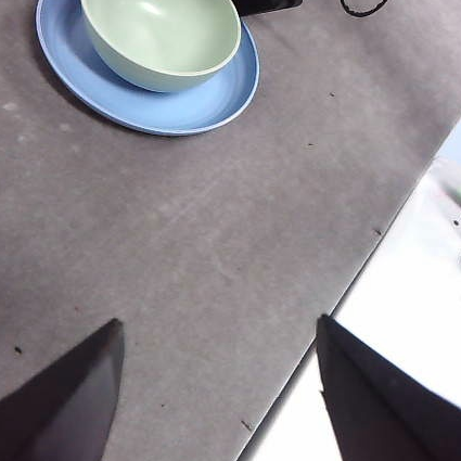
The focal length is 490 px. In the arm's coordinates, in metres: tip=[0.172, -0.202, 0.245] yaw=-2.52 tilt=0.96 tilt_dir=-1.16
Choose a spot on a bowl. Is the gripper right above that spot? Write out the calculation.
Bowl: pixel (159, 17)
Where the gripper would land: (118, 451)
Error right in the image ~ -0.005 m, after correcting for the viewing angle (in raw pixels, the point is right of the landing spot)
Error up in the image ~ 0.383 m
Image right, in the arm's axes = (cos(yaw), sin(yaw)) = (cos(-2.52), sin(-2.52)) = (-0.813, -0.582)
Image up, in the arm's axes = (-sin(yaw), cos(yaw)) = (0.582, -0.813)
Move = error right * image right + error up * image up = -0.005 * (-0.813, -0.582) + 0.383 * (0.582, -0.813) = (0.227, -0.308) m
Target = tip + move = (0.172, -0.202) + (0.227, -0.308) = (0.399, -0.510) m
Distance to move = sqrt(0.227**2 + (-0.308)**2) = 0.383 m
Lined up (within 0.02 m)? 0.383 >= 0.02, so no
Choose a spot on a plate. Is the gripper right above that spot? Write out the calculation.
Plate: pixel (192, 111)
Where the gripper would land: (118, 451)
Error right in the image ~ 0.034 m
Error up in the image ~ 0.279 m
Image right, in the arm's axes = (cos(yaw), sin(yaw)) = (cos(-2.52), sin(-2.52)) = (-0.813, -0.582)
Image up, in the arm's axes = (-sin(yaw), cos(yaw)) = (0.582, -0.813)
Move = error right * image right + error up * image up = 0.034 * (-0.813, -0.582) + 0.279 * (0.582, -0.813) = (0.135, -0.247) m
Target = tip + move = (0.172, -0.202) + (0.135, -0.247) = (0.307, -0.449) m
Distance to move = sqrt(0.135**2 + (-0.247)**2) = 0.281 m
Lined up (within 0.02 m)? 0.281 >= 0.02, so no
